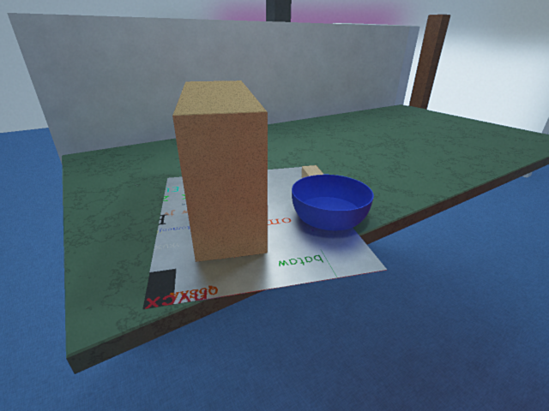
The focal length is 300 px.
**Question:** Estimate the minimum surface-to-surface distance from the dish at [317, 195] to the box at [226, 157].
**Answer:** 2.2 inches

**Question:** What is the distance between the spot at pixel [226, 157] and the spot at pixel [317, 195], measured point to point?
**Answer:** 10.2 inches

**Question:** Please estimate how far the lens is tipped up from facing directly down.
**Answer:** 61 deg

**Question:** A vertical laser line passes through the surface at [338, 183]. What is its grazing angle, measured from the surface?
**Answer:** 7 deg

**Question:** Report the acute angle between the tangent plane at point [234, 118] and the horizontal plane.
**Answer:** 90 deg

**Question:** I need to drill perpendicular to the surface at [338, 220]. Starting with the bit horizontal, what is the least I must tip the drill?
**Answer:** 10 deg

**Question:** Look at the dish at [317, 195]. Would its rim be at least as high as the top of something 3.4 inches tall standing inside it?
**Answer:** nope

